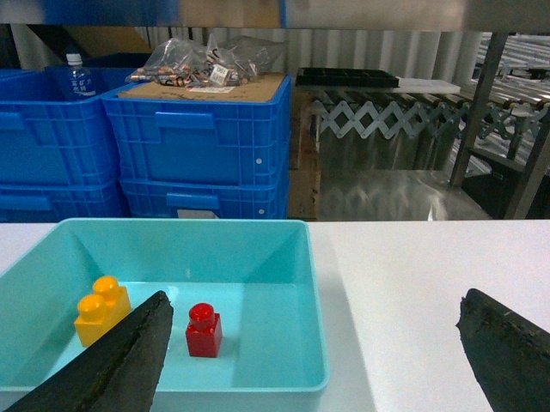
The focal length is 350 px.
I'd like to know the width of the red block at (x=204, y=330).
Answer: That'd be about 3.7 cm.
Which has the lower depth value, the red block at (x=204, y=330) or the folding metal conveyor at (x=386, y=117)?
Answer: I'd say the red block.
How much distance lies between the red block at (x=204, y=330) and the folding metal conveyor at (x=386, y=117), point to point?
Answer: The distance is about 138.1 cm.
